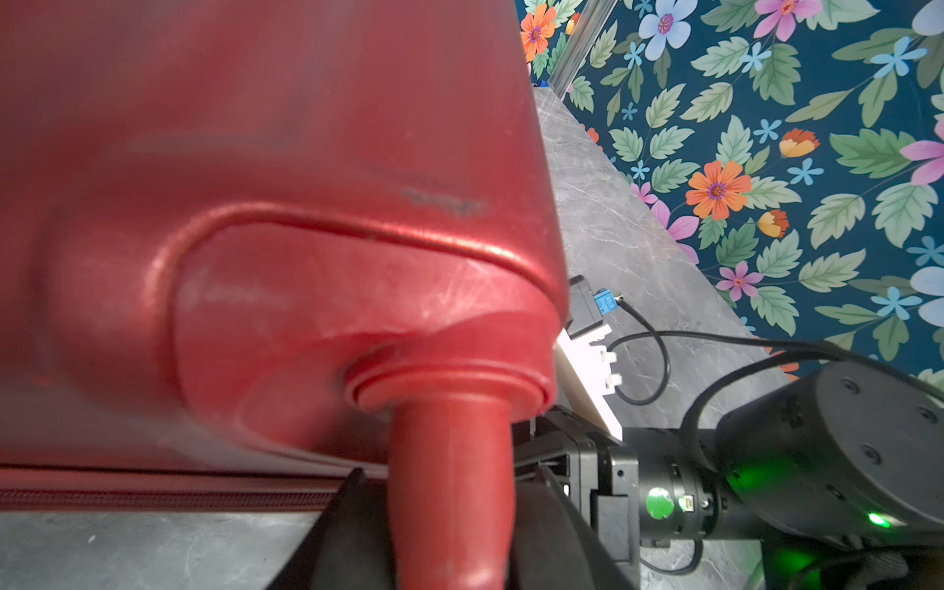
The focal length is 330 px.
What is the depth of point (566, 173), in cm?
55.6
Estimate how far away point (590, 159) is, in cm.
59.6
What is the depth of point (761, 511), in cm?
15.7
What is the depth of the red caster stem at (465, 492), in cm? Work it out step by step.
Actual span ≈ 2.4 cm
Edge pixels: (387, 492), (515, 492)
Span in the image = 515 - 387 = 128 px
Distance = focal length * actual span / span in the image = 330 * 2.4 / 128 = 6.2 cm
